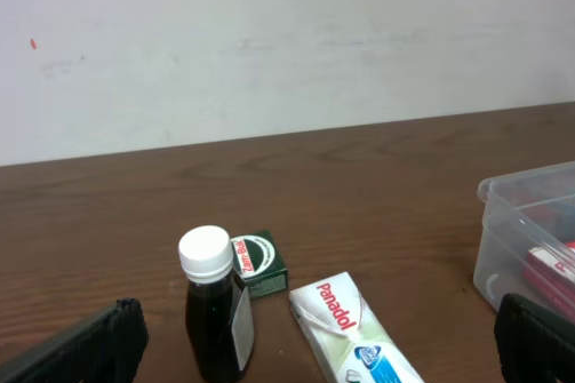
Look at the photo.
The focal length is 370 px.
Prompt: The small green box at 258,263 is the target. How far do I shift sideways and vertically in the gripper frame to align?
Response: 4.5 centimeters left, then 13.0 centimeters down

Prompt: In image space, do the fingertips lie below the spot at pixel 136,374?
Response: no

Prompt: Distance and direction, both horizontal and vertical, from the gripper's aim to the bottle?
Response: 5.4 centimeters left, then 9.7 centimeters down

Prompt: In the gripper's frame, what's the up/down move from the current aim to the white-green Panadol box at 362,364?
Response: 13.0 centimeters down

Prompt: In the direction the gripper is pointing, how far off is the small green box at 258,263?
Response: 18.6 centimeters

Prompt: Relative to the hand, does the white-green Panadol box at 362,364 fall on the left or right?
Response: right

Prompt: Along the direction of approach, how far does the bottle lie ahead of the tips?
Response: 9.1 centimeters

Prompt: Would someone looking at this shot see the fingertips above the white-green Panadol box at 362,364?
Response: yes

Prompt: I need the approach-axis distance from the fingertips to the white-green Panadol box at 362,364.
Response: 8.7 centimeters

